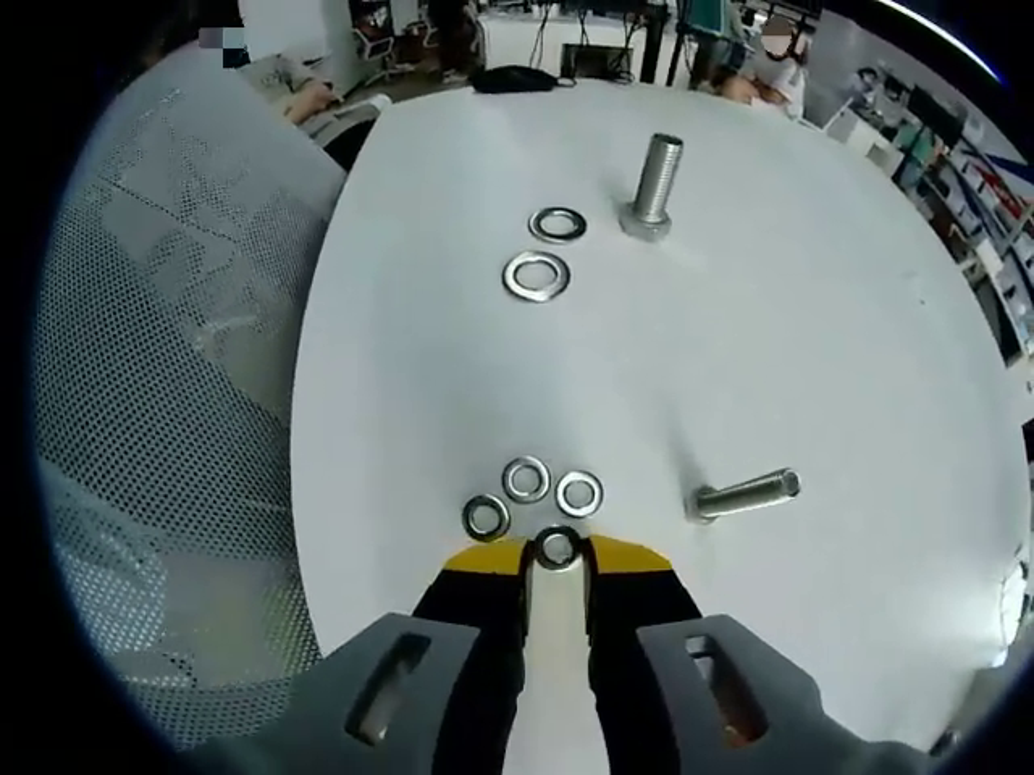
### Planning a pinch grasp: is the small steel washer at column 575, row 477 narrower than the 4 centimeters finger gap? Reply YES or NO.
YES.

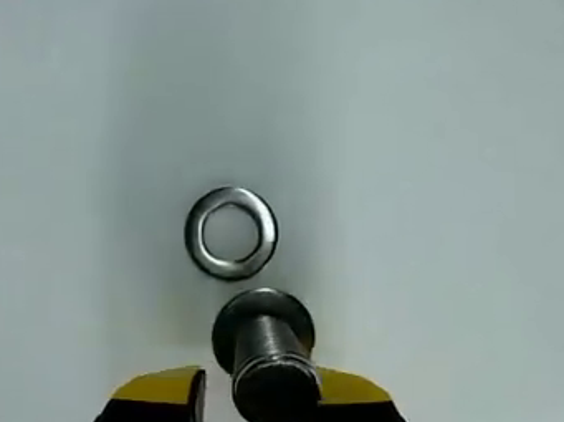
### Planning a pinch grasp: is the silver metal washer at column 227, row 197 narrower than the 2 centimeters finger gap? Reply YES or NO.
NO.

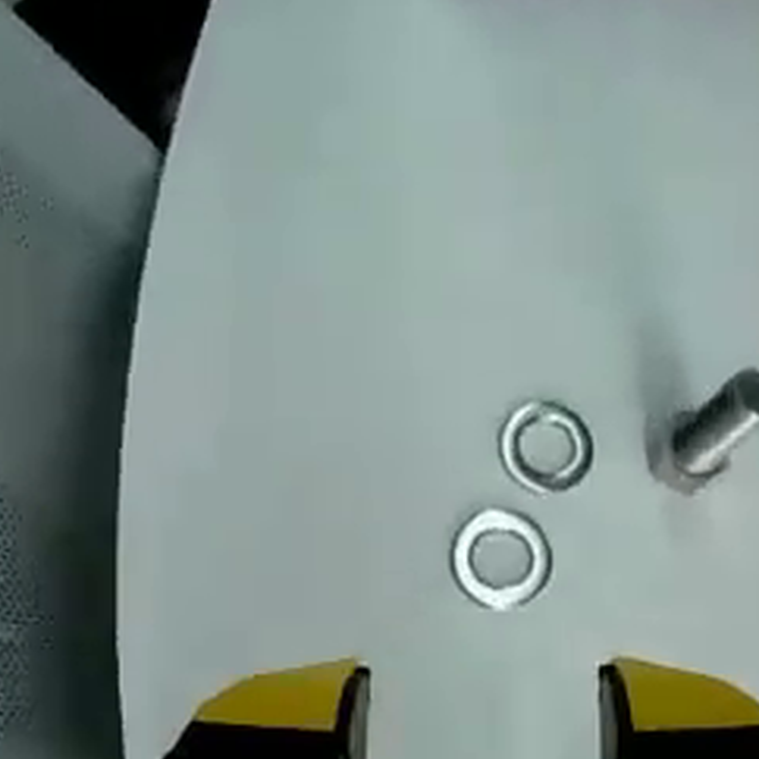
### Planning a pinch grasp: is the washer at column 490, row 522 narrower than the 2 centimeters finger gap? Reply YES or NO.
NO.

